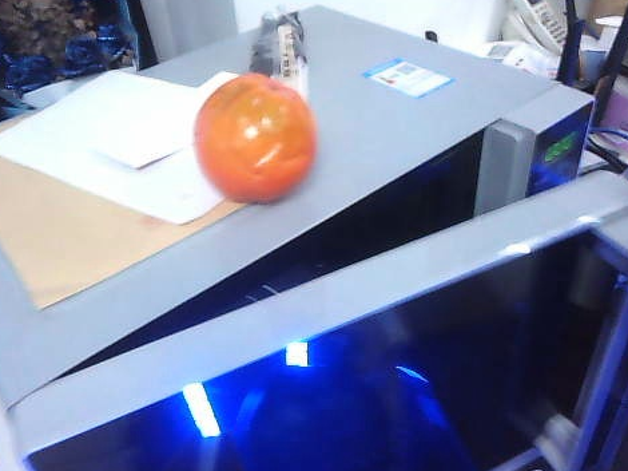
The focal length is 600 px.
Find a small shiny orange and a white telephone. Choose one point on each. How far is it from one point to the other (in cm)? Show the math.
Small shiny orange: pixel (255, 129), depth ≈ 34.5 cm
White telephone: pixel (532, 22), depth ≈ 104.1 cm
Offset in the image plane ≈ 52.5 cm
Depth offset = 104.1 - 34.5 = 69.6 cm
Total distance = √(offset in the image plane² + depth offset²) = √(52.5² + 69.6²) = 87.2 cm
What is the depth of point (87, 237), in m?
0.372
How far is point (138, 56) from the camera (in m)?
0.737
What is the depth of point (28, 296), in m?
0.338
